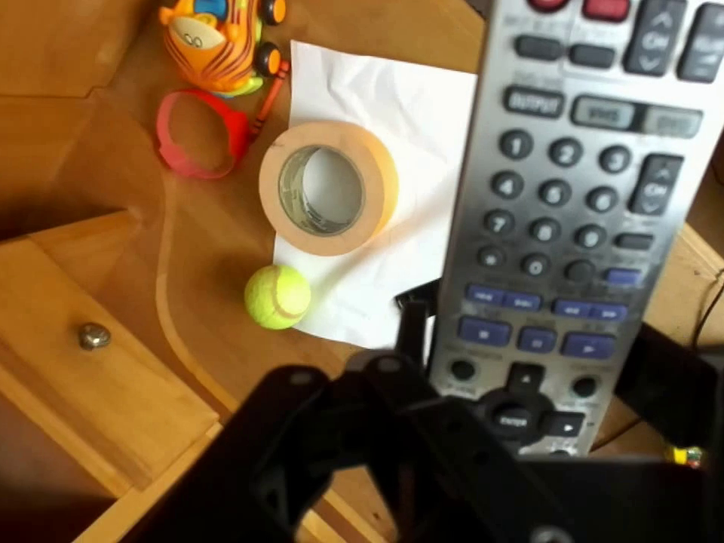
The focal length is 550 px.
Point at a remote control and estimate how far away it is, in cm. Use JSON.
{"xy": [548, 219], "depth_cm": 12.2}
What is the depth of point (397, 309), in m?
0.534
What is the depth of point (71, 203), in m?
0.594
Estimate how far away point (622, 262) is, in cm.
12.4
